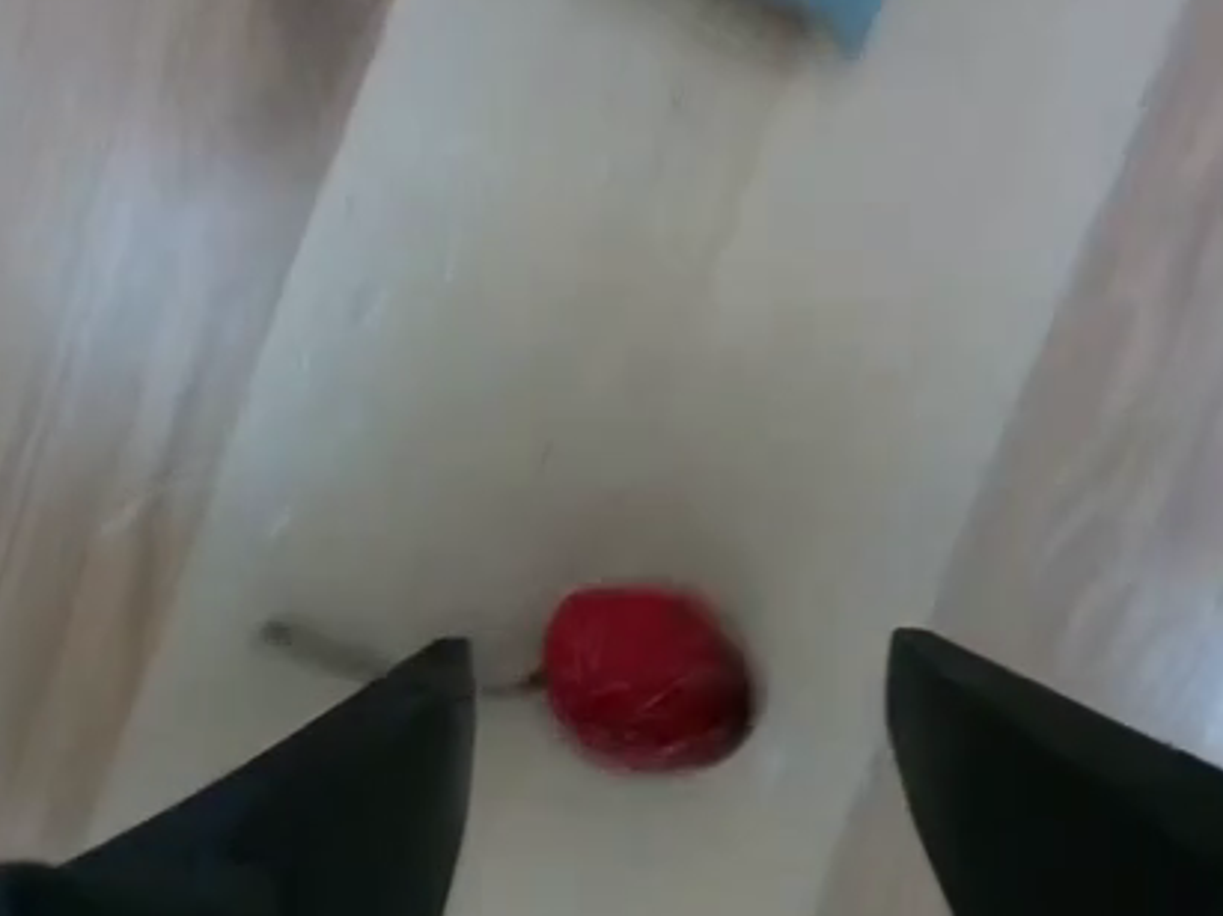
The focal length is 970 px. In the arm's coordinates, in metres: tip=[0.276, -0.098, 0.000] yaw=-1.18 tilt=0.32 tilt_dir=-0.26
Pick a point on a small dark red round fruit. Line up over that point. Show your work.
Small dark red round fruit: at (647, 673)
Going straight down, the gripper lands at: (676, 676)
Error right in the image ≈ -0.004 m
Error up in the image ≈ 0.001 m
Image right, in the arm's axes = (cos(yaw), sin(yaw)) = (cos(-1.18), sin(-1.18)) = (0.381, -0.925)
Image up, in the arm's axes = (-sin(yaw), cos(yaw)) = (0.925, 0.381)
Move = error right × image right + error up × image up = -0.004 × (0.381, -0.925) + 0.001 × (0.925, 0.381) = (-0.001, 0.004) m
Goal = tip + move = (0.276, -0.098) + (-0.001, 0.004) = (0.275, -0.094) m
Distance to move = √((-0.001)² + 0.004²) = 0.004 m
Lined up to begin with (within 0.02 m)? 0.004 < 0.02, so yes
